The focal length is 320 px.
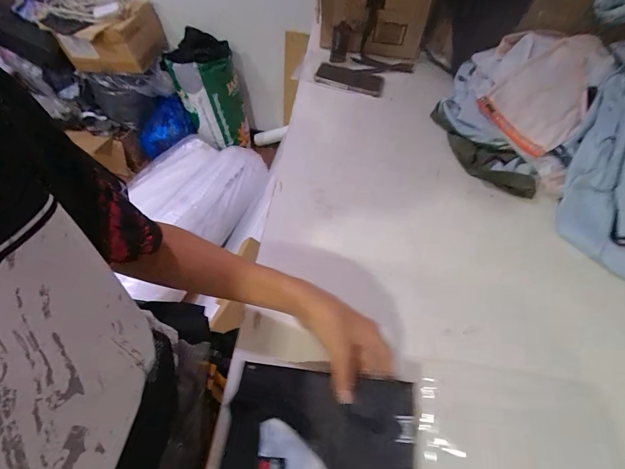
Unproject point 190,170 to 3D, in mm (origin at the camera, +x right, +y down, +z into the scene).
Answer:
(-591, -311, 1547)

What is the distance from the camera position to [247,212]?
1.436 meters

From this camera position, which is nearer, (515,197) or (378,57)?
(515,197)

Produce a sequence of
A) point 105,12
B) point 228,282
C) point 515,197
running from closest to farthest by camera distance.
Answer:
1. point 228,282
2. point 515,197
3. point 105,12

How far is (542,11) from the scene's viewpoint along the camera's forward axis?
2.114 ft

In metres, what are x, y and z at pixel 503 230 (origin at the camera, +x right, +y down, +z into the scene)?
(0.332, -0.007, 0.553)

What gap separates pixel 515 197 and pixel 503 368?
33.6cm

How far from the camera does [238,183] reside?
1508mm

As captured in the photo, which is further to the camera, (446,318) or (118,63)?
(118,63)

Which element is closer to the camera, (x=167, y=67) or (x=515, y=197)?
(x=515, y=197)

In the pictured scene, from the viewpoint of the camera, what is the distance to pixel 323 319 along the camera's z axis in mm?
357

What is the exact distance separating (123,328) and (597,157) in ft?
2.508

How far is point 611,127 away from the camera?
0.570 metres

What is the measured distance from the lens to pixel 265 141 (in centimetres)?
189.7

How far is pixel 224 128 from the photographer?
1617 millimetres

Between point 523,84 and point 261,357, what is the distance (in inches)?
27.07

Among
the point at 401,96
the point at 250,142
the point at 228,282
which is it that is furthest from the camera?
the point at 250,142

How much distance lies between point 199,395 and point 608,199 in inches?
28.65

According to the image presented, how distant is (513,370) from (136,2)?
1.805 meters

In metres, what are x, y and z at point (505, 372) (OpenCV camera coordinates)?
(0.256, 0.183, 0.423)

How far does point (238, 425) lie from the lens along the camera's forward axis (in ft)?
1.170

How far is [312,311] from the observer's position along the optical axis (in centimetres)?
35.8

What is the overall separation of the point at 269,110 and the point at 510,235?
143.7cm
